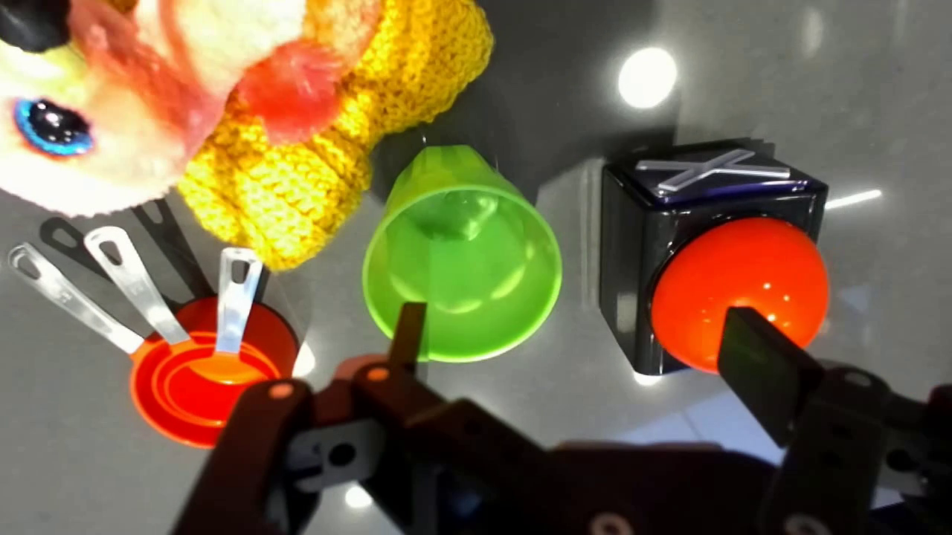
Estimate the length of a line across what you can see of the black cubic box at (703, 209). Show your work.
True size ≈ 14.5 cm
Opposite edges: (601, 308), (770, 145)
Size in pixels = √((770 − 601)² + (308 − 145)²) = 235 px
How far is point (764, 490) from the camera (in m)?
0.09
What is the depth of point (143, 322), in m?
0.33
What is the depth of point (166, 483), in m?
0.41
